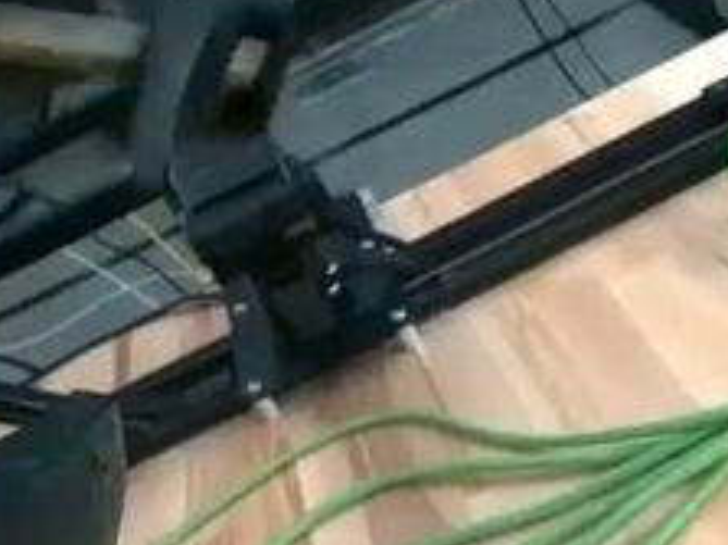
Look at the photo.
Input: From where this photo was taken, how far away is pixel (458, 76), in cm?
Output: I'd estimate 317.3 centimeters.
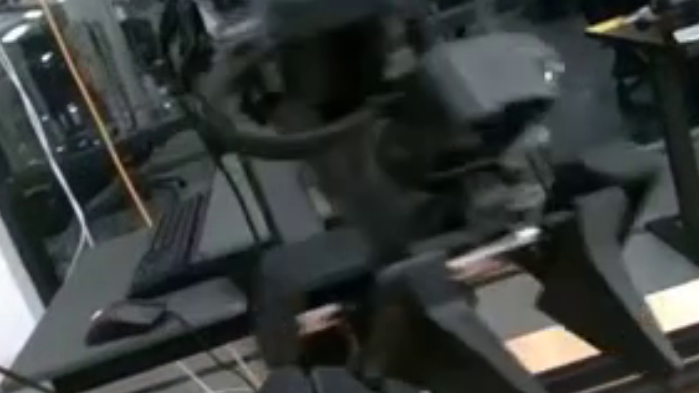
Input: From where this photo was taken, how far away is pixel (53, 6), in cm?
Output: I'd estimate 346.2 centimeters.
